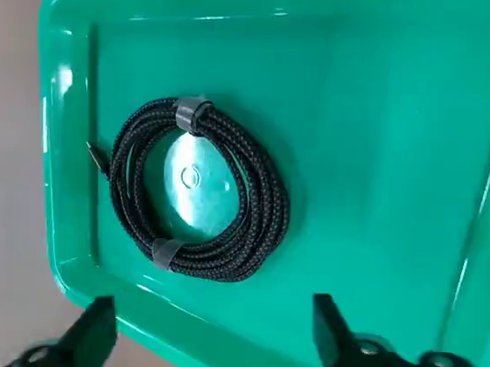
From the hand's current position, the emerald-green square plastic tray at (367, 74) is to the right.
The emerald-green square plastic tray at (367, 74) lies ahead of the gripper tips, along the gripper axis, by 32 mm.
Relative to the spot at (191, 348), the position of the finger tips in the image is higher.
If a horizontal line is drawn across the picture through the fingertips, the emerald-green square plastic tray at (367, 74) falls above it.
